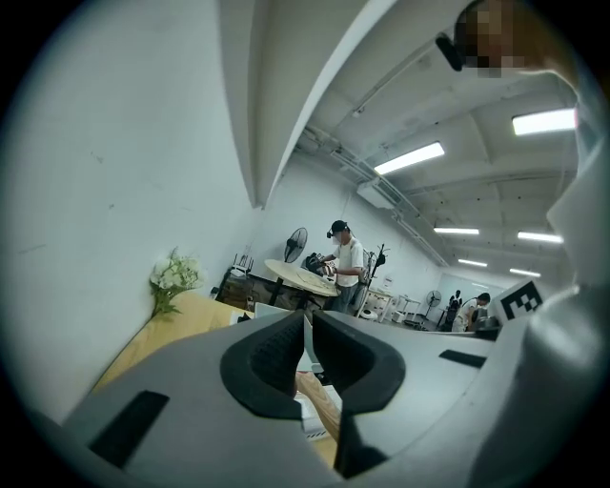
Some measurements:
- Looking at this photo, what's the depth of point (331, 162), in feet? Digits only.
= 10.4
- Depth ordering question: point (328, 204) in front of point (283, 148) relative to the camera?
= No.
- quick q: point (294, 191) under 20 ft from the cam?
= Yes.
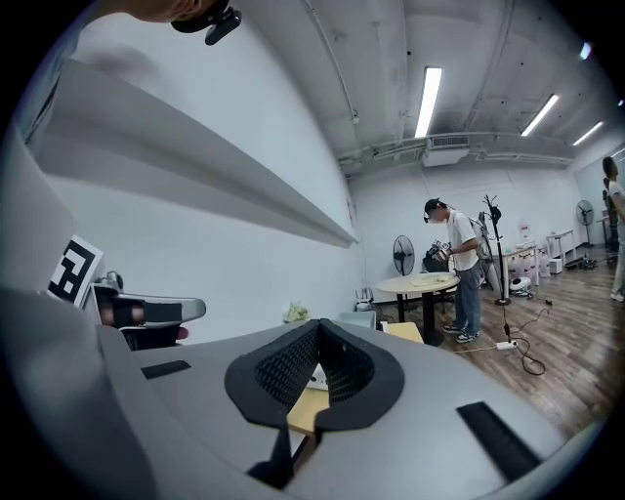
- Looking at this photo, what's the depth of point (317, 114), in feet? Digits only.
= 5.1
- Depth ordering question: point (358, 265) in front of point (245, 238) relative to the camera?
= No.
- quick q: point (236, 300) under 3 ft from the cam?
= Yes.
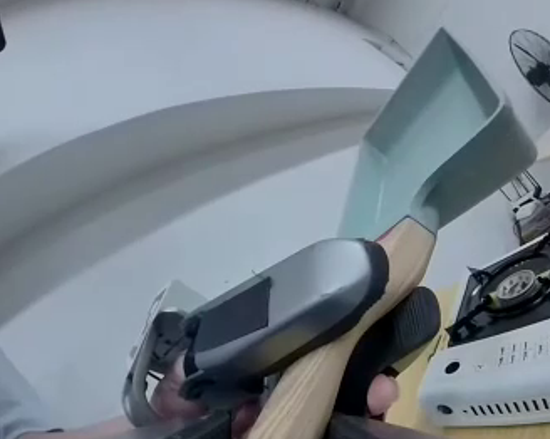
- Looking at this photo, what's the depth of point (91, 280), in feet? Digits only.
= 1.3
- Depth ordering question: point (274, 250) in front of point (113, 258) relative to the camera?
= No.
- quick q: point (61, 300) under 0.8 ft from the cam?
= No.
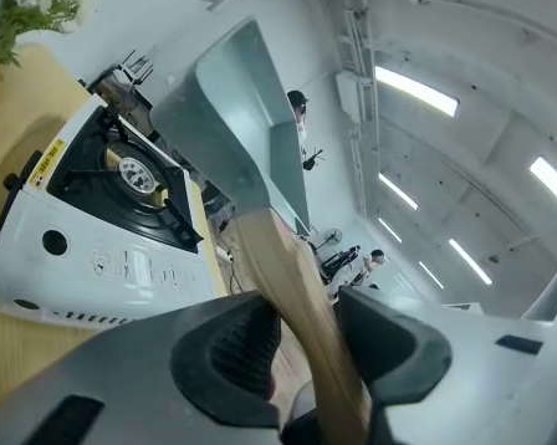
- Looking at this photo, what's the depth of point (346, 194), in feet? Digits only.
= 19.2
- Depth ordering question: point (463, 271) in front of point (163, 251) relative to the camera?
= No.
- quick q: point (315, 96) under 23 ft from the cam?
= Yes.
